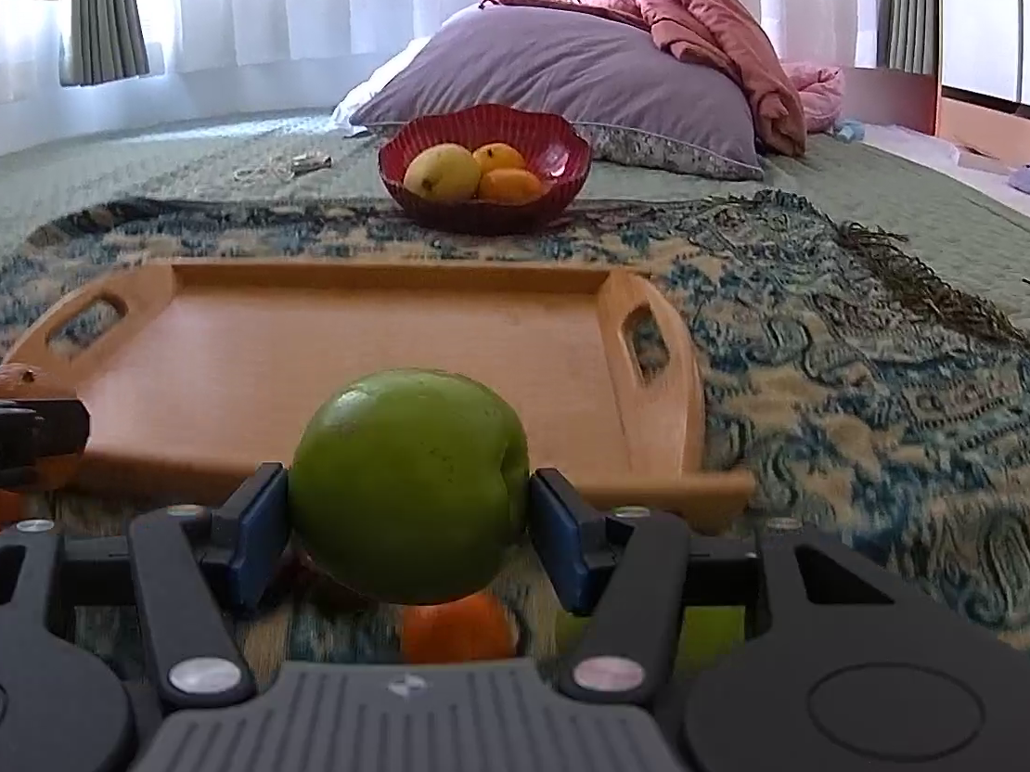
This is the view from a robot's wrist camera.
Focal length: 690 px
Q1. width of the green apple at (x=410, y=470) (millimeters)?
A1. 45mm

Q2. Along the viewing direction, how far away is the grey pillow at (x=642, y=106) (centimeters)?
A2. 95.1cm

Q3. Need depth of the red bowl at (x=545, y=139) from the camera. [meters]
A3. 0.730m

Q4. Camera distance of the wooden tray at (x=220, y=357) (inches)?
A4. 15.8in

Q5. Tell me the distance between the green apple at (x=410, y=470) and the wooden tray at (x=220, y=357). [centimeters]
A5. 30.4cm

